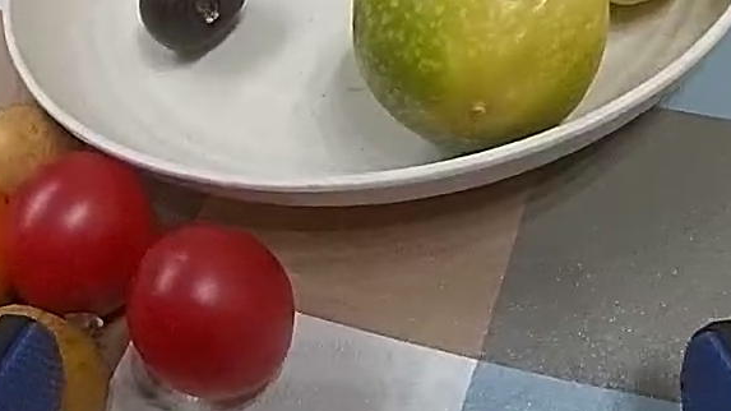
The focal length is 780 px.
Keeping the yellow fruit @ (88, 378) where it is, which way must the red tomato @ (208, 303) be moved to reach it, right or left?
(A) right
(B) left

(B) left

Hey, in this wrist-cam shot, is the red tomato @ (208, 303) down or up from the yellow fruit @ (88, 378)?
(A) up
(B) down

(A) up

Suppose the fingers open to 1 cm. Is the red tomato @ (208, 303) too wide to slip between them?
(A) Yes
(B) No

(A) Yes

